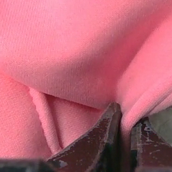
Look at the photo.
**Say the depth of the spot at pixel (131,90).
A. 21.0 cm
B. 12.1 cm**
B

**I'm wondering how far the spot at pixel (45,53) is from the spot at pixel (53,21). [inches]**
0.5 in.

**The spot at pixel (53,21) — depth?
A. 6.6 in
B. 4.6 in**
B

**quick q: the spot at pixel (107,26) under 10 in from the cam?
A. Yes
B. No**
A

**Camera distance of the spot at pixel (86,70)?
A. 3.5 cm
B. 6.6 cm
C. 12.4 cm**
C

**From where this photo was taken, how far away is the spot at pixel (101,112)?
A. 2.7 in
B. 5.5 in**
B

